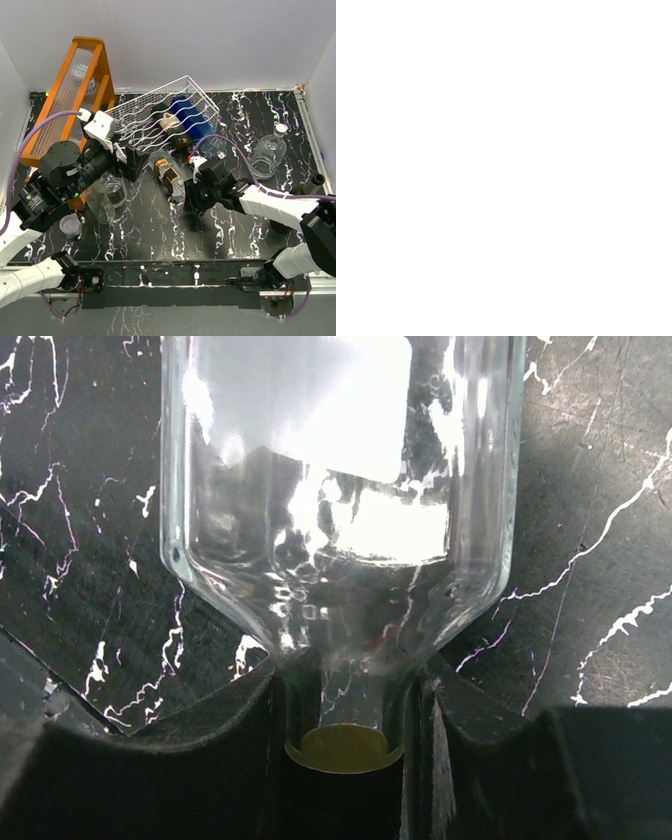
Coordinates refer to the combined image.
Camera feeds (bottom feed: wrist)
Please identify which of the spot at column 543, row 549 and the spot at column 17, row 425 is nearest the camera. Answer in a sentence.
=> For the spot at column 543, row 549 versus the spot at column 17, row 425, closer to the camera is the spot at column 543, row 549.
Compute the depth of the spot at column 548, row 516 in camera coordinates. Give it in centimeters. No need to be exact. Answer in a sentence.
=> The spot at column 548, row 516 lies at roughly 14 centimeters from the camera.
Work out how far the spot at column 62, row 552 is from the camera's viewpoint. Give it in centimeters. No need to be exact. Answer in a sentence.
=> The estimated depth of the spot at column 62, row 552 from the camera is 25 centimeters.
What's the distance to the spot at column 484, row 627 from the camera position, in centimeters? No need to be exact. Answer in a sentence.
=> Relative to the camera, the spot at column 484, row 627 sits at a depth of 16 centimeters.
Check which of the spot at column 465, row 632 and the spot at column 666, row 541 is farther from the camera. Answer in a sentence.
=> Comparing how far the spot at column 465, row 632 and the spot at column 666, row 541 are from the camera, the farther is the spot at column 465, row 632.
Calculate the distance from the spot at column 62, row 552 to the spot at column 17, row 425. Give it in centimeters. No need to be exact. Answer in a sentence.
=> The distance separating the spot at column 62, row 552 and the spot at column 17, row 425 is roughly 6 centimeters.
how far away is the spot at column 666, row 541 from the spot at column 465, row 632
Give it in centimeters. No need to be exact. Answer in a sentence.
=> The spot at column 666, row 541 lies at a distance from the spot at column 465, row 632 of about 7 centimeters.
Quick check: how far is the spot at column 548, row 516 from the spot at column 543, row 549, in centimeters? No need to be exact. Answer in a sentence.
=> The spot at column 543, row 549 lies at a distance from the spot at column 548, row 516 of about 1 centimeter.
